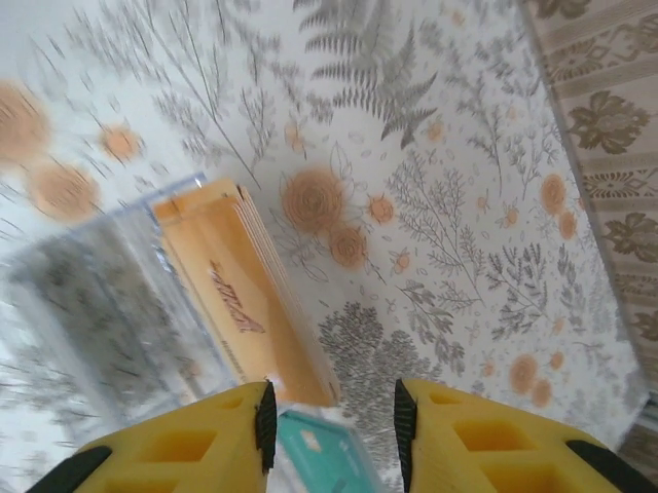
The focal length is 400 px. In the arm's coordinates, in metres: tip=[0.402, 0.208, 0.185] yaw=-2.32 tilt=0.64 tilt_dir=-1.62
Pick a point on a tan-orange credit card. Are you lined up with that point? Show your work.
Tan-orange credit card: pixel (242, 293)
Spot straight below the gripper: (242, 332)
Offset right in the picture ≈ -0.002 m
Offset up in the picture ≈ 0.017 m
Picture right, in the arm's axes = (cos(yaw), sin(yaw)) = (cos(-2.32), sin(-2.32)) = (-0.681, -0.732)
Picture up, in the arm's axes = (-sin(yaw), cos(yaw)) = (0.732, -0.681)
Move = offset right · picture right + offset up · picture up = -0.002 · (-0.681, -0.732) + 0.017 · (0.732, -0.681) = (0.014, -0.010) m
New position = tip + move = (0.402, 0.208) + (0.014, -0.010) = (0.416, 0.198) m
Distance to move = √(0.014² + (-0.010)²) = 0.017 m
Lined up (within 0.02 m)? 0.017 < 0.02, so yes
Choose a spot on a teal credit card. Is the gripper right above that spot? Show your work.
Teal credit card: pixel (329, 452)
Spot straight below the gripper: (242, 332)
Offset right in the picture ≈ 0.034 m
Offset up in the picture ≈ -0.054 m
Picture right, in the arm's axes = (cos(yaw), sin(yaw)) = (cos(-2.32), sin(-2.32)) = (-0.681, -0.732)
Picture up, in the arm's axes = (-sin(yaw), cos(yaw)) = (0.732, -0.681)
Move = offset right · picture right + offset up · picture up = 0.034 · (-0.681, -0.732) + (-0.054) · (0.732, -0.681) = (-0.063, 0.012) m
New position = tip + move = (0.402, 0.208) + (-0.063, 0.012) = (0.339, 0.220) m
Distance to move = √((-0.063)² + 0.012²) = 0.064 m
Lined up (within 0.02 m)? 0.064 ≥ 0.02, so no
